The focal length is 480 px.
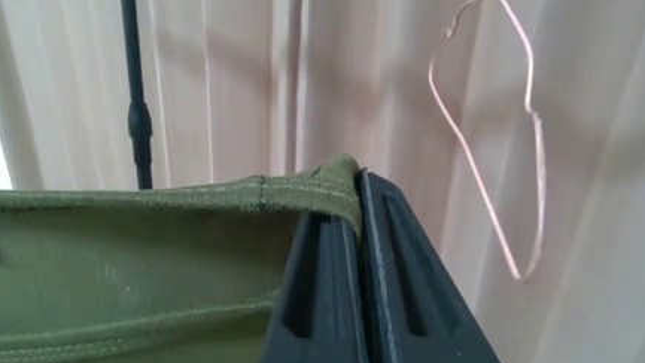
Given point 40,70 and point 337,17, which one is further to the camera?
point 40,70

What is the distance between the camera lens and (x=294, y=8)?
2.413 ft

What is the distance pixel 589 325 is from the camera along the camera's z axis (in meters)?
0.709

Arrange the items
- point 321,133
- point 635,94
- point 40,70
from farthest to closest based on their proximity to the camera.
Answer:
point 40,70, point 321,133, point 635,94

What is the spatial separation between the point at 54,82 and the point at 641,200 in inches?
45.42

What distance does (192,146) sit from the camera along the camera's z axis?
964 mm

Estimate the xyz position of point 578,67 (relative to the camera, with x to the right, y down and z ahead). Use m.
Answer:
(0.311, -0.138, 0.597)

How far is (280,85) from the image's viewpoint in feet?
2.644

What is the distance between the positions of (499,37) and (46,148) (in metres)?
1.117

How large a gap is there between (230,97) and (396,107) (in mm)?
302

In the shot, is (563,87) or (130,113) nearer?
(563,87)

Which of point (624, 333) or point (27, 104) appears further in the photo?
point (27, 104)

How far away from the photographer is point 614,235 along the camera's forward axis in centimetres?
64.8

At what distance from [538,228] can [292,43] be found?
45.6 centimetres

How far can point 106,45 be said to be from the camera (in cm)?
96.0

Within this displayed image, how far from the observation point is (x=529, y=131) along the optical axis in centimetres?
65.2

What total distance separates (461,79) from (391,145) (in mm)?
144

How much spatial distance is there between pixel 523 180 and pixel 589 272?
0.163 m

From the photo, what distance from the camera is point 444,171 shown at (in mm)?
727

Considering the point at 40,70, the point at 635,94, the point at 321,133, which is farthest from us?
the point at 40,70

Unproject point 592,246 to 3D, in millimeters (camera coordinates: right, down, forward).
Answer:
(373, 90, 666)

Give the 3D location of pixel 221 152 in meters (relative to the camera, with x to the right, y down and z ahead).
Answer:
(-0.190, -0.053, 0.913)

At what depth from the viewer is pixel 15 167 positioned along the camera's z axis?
1.368m
